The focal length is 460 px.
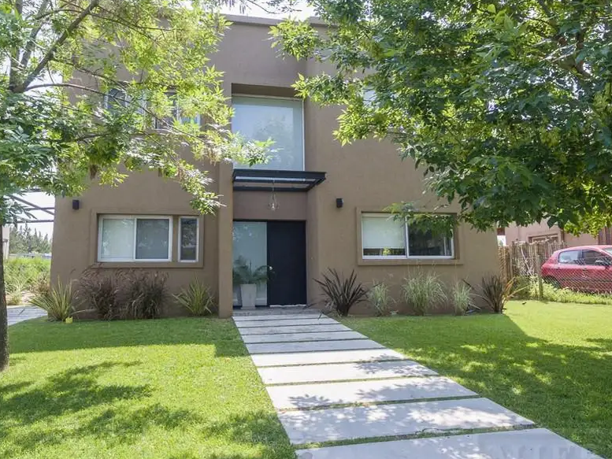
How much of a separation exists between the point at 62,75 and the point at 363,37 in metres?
4.38

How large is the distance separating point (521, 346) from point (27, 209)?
20.4 feet

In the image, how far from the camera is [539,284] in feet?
42.6

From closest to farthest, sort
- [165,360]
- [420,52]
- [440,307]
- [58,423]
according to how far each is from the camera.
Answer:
[58,423] < [420,52] < [165,360] < [440,307]

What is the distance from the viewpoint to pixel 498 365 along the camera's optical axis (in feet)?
17.8

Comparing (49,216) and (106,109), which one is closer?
(106,109)

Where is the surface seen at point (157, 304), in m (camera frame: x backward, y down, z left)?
(-9.68, 1.57, 3.13)

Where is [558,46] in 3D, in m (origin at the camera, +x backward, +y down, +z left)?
(-4.82, -1.93, -2.65)

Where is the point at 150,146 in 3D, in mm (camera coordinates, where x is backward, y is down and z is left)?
(-5868, -1081, 2018)

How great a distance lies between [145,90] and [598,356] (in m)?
6.51

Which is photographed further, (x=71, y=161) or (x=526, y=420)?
(x=71, y=161)

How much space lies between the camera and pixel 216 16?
6.38 m

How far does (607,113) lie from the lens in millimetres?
3442

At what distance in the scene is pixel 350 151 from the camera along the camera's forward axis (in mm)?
10425

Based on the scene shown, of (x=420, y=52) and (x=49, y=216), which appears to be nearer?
(x=420, y=52)

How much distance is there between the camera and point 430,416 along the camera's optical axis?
12.4 feet

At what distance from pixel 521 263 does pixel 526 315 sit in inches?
202

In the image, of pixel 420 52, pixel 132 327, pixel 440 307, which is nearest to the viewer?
pixel 420 52

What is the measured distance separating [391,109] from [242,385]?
347 cm

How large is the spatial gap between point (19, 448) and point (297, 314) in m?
6.91

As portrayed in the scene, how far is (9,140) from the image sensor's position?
3.37m

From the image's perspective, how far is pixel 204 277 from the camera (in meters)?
10.3

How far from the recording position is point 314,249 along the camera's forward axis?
10383 millimetres
